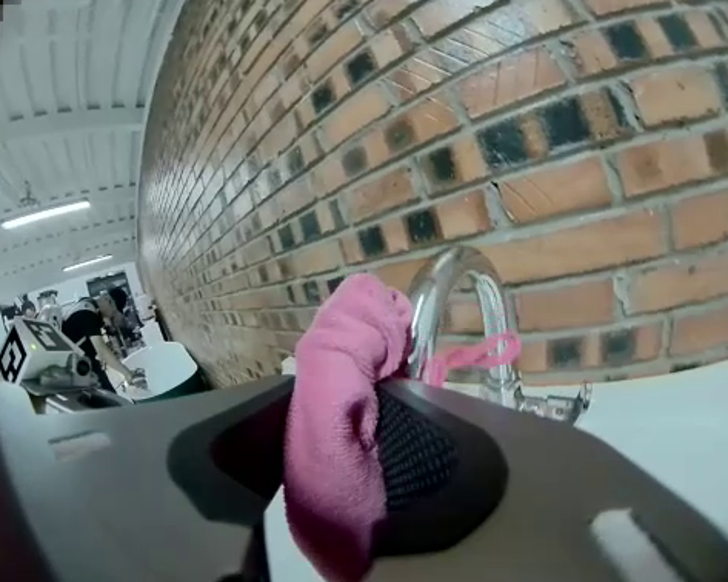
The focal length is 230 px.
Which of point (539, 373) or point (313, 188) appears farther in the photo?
point (313, 188)

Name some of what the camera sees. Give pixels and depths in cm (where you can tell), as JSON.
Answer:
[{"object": "chrome faucet", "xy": [425, 310]}, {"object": "pink cloth", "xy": [334, 419], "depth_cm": 8.8}]

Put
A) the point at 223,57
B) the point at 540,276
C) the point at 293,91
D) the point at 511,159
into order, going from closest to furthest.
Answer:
1. the point at 511,159
2. the point at 540,276
3. the point at 293,91
4. the point at 223,57

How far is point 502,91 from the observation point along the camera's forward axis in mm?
167

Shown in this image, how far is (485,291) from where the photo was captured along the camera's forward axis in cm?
16.8

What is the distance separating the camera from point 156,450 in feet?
0.13

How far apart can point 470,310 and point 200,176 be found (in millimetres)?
831

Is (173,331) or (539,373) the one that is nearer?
(539,373)

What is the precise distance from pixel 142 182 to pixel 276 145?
7.234 feet

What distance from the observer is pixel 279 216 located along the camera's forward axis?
0.43 meters

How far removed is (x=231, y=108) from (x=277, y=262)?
15.85 inches

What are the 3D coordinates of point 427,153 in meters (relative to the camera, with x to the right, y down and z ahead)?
(0.076, -0.156, 0.239)

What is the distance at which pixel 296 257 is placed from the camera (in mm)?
438

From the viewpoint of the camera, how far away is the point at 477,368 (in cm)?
29.0

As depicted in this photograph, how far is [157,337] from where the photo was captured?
7.872 ft

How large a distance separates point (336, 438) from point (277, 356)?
61.4cm

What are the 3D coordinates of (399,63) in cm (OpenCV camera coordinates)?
(5.0, -26.9, 20.4)

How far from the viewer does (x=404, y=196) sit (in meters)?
0.28
